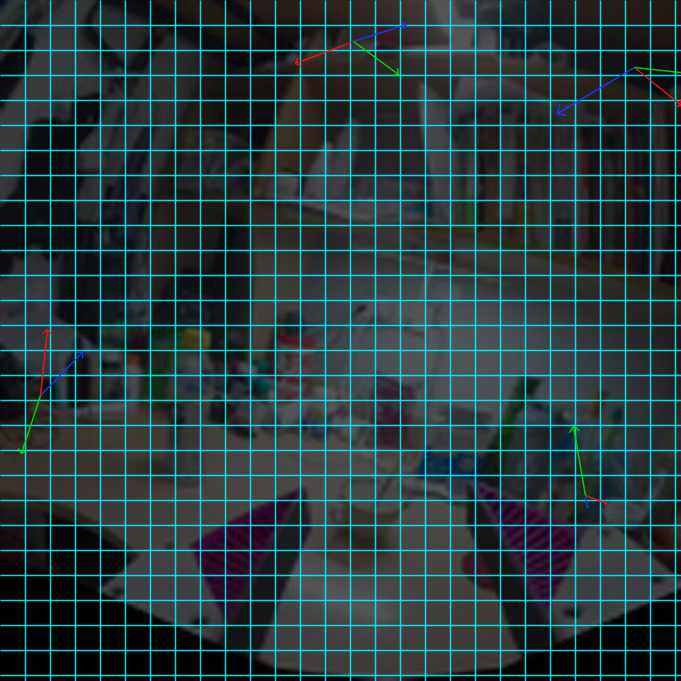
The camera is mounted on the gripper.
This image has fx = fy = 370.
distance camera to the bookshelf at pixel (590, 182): 470 millimeters
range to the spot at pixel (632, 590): 46 millimeters
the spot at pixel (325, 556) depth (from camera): 436 millimeters
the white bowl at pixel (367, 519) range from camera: 459 millimeters
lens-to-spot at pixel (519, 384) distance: 676 millimeters
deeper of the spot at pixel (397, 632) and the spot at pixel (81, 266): the spot at pixel (81, 266)
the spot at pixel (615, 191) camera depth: 448 millimeters
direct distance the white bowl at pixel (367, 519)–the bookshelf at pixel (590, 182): 641 millimeters
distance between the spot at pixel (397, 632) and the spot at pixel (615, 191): 725 millimeters
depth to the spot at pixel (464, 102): 547 millimeters
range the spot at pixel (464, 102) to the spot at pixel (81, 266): 936 millimeters
